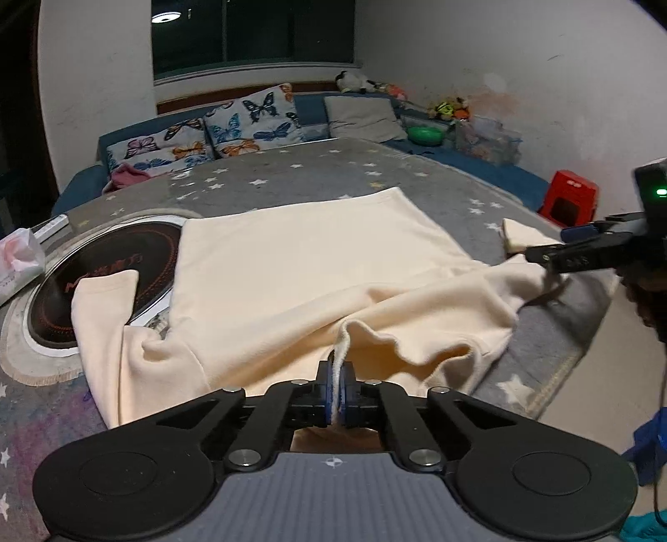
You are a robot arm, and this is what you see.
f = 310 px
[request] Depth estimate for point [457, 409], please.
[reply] ~8.0 centimetres
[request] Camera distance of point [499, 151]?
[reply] ~167.4 centimetres
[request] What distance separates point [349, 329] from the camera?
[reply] ~17.8 centimetres
